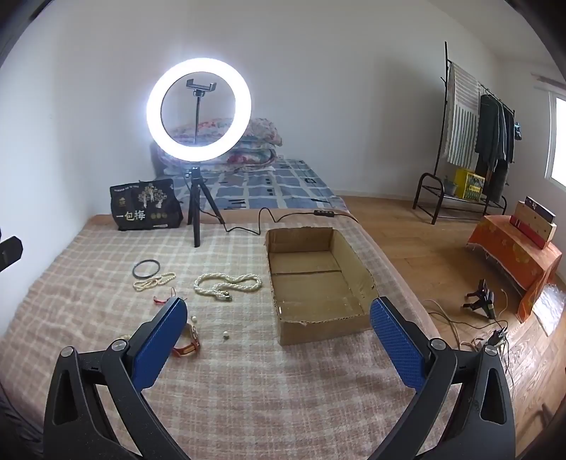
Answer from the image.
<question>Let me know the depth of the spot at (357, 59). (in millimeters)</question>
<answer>It's about 1273 millimeters away.</answer>
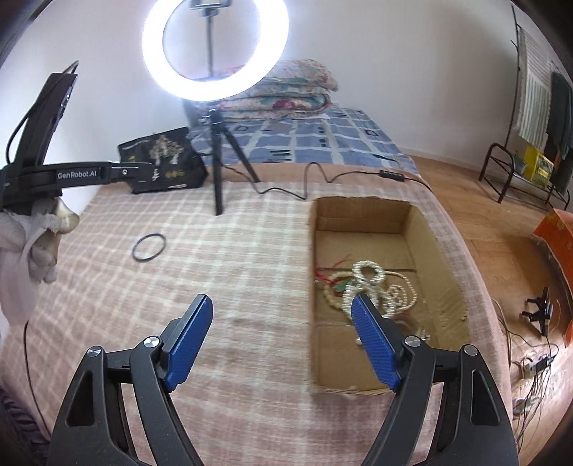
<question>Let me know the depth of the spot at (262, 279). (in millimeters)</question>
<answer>It's about 292 millimeters away.</answer>
